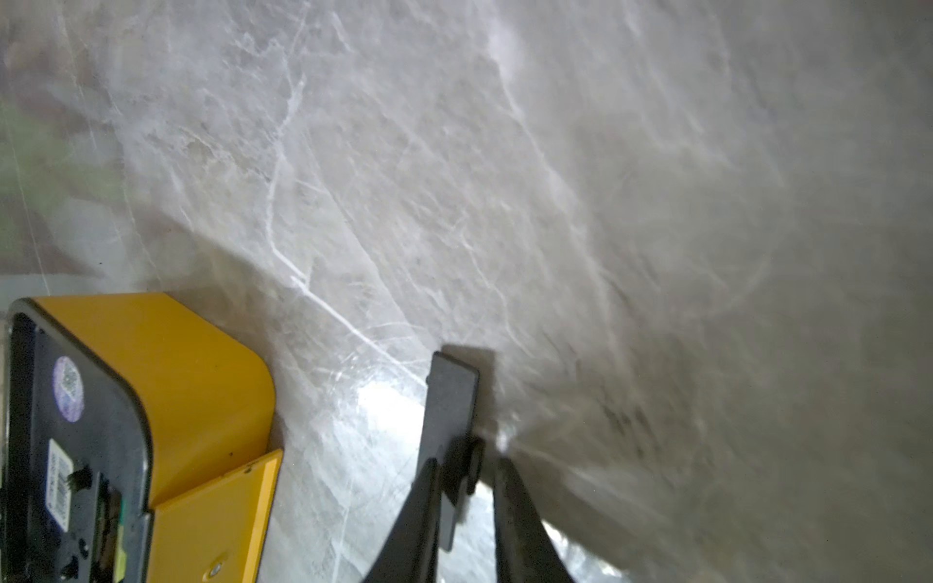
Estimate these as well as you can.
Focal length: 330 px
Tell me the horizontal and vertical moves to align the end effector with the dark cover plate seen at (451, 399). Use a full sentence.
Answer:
To face the dark cover plate seen at (451, 399) head-on, the hand should translate 0.005 m left and 0.017 m up.
